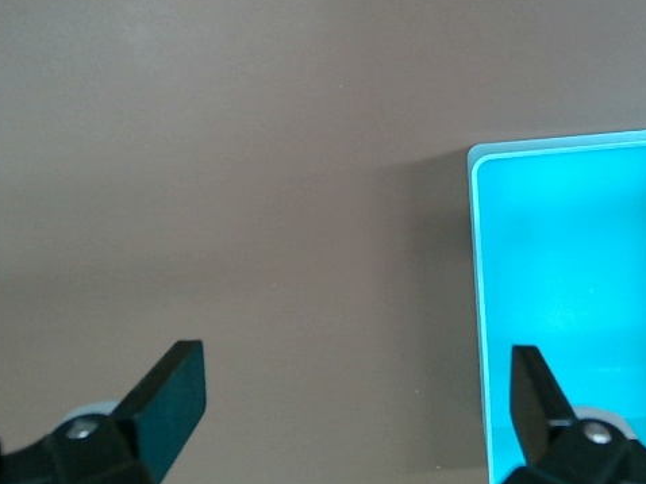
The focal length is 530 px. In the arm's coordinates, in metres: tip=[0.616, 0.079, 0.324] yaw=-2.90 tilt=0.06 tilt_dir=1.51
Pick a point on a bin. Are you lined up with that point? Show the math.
Bin: pixel (633, 299)
Spot straight below the gripper: (387, 169)
Gap right in the picture ≈ 0.242 m
Gap up in the picture ≈ -0.134 m
Picture right, in the arm's axes = (cos(yaw), sin(yaw)) = (cos(-2.90), sin(-2.90)) = (-0.971, -0.239)
Picture up, in the arm's axes = (-sin(yaw), cos(yaw)) = (0.239, -0.971)
Move = gap right × picture right + gap up × picture up = 0.242 × (-0.971, -0.239) + (-0.134) × (0.239, -0.971) = (-0.267, 0.072) m
Target = tip + move = (0.616, 0.079) + (-0.267, 0.072) = (0.349, 0.151) m
Distance to move = √((-0.267)² + 0.072²) = 0.277 m
Lined up (within 0.02 m)? 0.277 ≥ 0.02, so no
